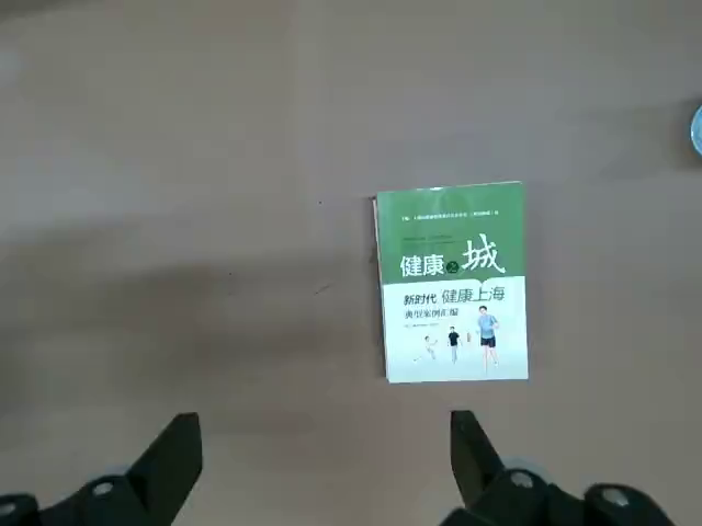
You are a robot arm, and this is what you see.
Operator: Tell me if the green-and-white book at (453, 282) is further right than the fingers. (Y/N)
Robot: Y
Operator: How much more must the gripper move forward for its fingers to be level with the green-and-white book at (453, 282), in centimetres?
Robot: 36.5 centimetres
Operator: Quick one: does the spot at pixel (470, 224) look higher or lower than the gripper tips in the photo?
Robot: higher
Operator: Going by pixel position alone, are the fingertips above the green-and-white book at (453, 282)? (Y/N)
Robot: N
